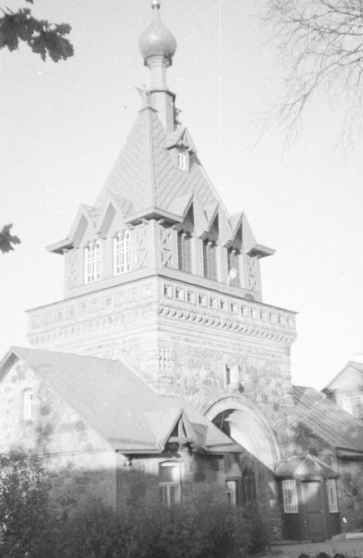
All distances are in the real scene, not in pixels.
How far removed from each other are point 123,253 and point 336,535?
12061 millimetres

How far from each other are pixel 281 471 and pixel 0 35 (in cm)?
2021

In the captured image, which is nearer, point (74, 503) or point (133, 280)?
point (74, 503)

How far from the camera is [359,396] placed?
35857 millimetres

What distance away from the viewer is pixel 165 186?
2550 centimetres

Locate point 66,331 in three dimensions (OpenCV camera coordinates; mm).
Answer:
(-4032, 1850, 24195)

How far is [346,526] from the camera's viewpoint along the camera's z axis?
77.9 feet

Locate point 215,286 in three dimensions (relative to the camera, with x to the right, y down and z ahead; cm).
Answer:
(121, 29, 2482)

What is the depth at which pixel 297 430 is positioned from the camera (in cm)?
2509

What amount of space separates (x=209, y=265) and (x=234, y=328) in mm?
2776

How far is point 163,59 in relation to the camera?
29589mm

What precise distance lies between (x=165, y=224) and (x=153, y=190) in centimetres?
163

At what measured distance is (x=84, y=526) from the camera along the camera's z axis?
1397cm

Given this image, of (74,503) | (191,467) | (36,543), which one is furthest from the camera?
(191,467)

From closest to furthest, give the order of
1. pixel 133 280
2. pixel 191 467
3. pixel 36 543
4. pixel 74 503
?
pixel 36 543 < pixel 74 503 < pixel 191 467 < pixel 133 280

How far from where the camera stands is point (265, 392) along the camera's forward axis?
25106 mm

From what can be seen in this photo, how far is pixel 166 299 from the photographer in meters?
22.0

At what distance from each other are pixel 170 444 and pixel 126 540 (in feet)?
15.3

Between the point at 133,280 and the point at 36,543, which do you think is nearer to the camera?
the point at 36,543

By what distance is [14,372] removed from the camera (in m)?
20.1

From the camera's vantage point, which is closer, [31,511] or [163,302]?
[31,511]

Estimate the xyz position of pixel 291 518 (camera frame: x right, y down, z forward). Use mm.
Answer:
(3736, 8162, 23285)

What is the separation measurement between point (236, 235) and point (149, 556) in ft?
49.8
